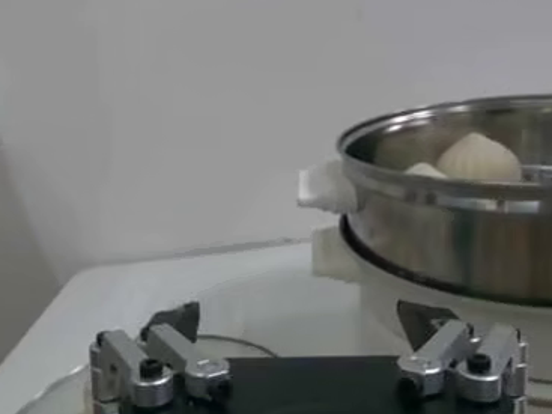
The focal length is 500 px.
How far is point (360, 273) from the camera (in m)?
0.378
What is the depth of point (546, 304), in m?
0.275
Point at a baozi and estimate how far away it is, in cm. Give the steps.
Pixel: (477, 157)
Edge pixels: (443, 154), (518, 159)
Span in the image = √((518 − 443)² + (159 − 154)²) = 75 px
Real span ≈ 6.7 cm
Distance = focal length × real span / span in the image = 500 × 6.7 / 75 = 44.7 cm
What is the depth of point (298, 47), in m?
0.672
